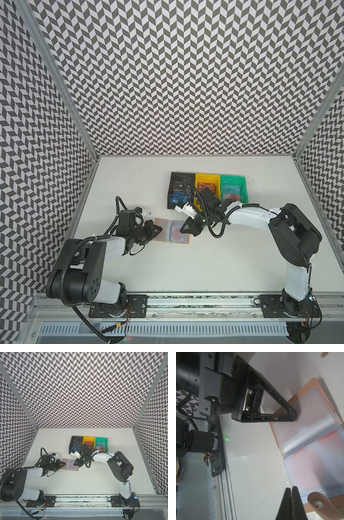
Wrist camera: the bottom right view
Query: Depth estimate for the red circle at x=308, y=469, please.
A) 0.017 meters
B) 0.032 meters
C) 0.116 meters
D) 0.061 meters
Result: C)
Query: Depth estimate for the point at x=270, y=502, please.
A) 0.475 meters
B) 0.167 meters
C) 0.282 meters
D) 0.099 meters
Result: B)
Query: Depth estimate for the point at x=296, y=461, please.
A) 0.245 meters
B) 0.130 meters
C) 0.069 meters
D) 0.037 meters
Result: B)
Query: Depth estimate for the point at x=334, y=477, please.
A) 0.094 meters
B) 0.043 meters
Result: A)
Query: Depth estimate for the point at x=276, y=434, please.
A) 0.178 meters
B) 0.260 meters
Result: A)
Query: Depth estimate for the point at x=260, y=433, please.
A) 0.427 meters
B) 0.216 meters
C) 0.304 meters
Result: B)
